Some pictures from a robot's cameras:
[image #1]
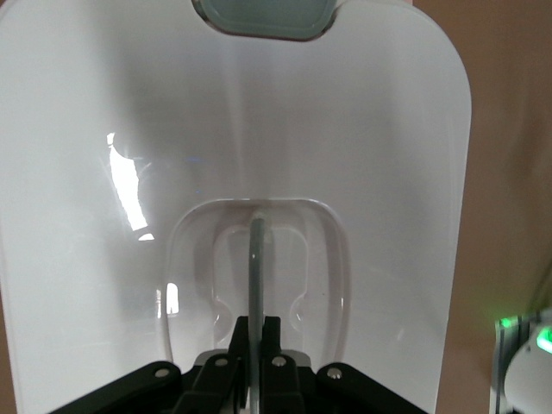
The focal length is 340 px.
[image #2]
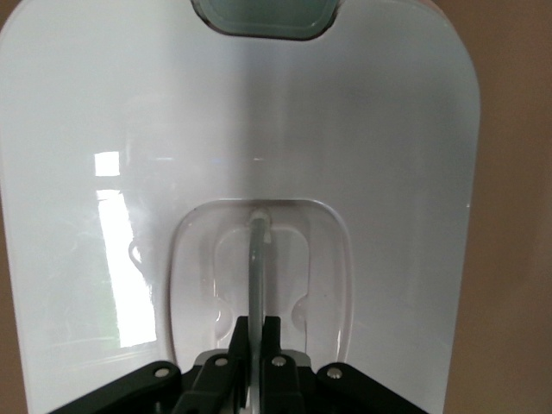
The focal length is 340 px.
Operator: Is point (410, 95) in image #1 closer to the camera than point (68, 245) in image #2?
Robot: no
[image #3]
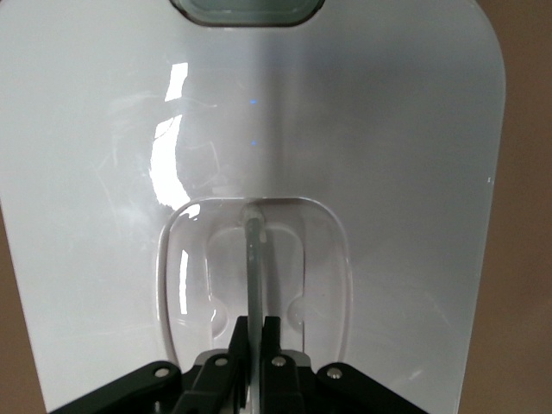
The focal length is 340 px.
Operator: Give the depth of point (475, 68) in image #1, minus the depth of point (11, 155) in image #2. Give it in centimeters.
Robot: 24.9 cm
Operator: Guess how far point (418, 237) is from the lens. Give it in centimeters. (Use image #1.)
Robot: approximately 26.6 cm
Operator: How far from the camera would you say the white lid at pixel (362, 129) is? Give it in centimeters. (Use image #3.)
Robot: approximately 20.5 cm
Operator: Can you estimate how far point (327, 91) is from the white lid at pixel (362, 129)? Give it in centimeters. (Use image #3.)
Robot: approximately 3.1 cm
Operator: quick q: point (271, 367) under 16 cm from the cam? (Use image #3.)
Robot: yes
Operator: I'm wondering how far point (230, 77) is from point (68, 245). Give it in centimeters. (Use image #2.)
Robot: approximately 14.5 cm
